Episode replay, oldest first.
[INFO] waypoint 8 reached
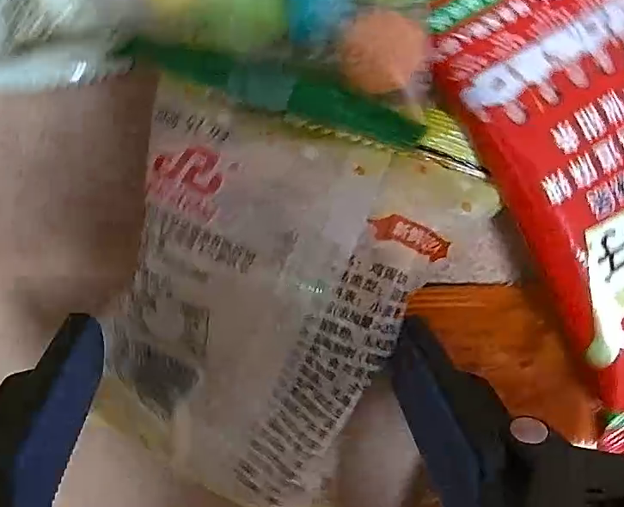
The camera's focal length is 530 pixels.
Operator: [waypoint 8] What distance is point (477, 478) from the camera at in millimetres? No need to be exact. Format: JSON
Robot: {"value_mm": 73}
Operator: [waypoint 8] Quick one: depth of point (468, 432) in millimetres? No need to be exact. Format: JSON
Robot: {"value_mm": 81}
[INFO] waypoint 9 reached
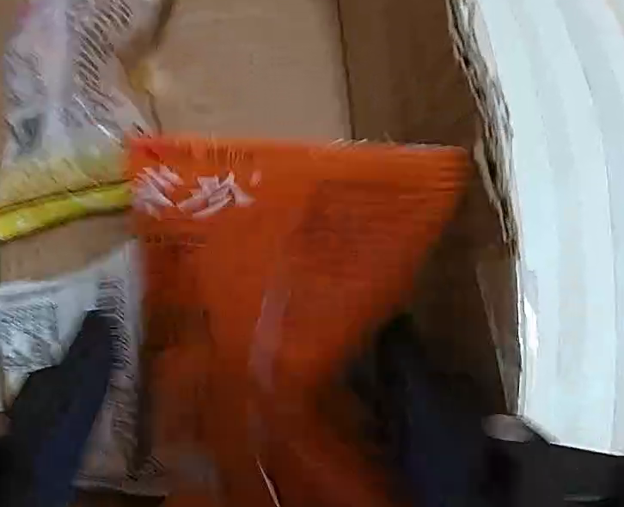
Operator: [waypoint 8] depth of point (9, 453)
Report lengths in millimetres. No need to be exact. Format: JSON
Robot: {"value_mm": 70}
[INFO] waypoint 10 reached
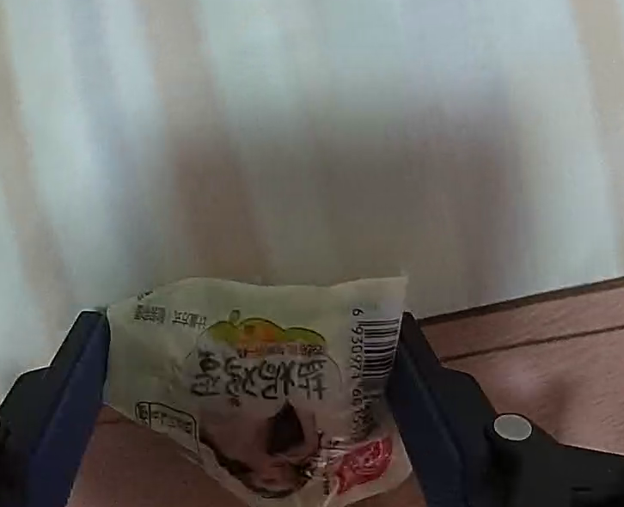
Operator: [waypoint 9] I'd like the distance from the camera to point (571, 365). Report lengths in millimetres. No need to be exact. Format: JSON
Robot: {"value_mm": 222}
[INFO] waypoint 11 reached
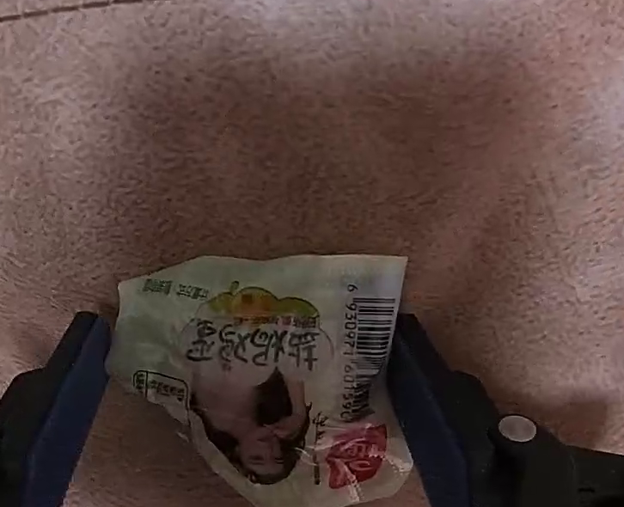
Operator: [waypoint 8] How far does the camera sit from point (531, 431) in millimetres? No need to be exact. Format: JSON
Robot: {"value_mm": 78}
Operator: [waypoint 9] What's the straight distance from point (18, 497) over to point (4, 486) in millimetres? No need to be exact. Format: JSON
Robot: {"value_mm": 4}
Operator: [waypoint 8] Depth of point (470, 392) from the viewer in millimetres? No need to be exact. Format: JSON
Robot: {"value_mm": 91}
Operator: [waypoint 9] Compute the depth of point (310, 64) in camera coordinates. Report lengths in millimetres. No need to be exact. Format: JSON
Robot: {"value_mm": 217}
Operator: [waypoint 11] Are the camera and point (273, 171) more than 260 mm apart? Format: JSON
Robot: {"value": false}
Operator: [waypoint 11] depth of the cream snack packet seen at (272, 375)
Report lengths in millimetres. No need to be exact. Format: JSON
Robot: {"value_mm": 114}
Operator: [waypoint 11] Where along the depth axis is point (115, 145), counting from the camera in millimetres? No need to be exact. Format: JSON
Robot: {"value_mm": 112}
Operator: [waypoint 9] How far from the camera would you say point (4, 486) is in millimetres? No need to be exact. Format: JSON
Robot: {"value_mm": 67}
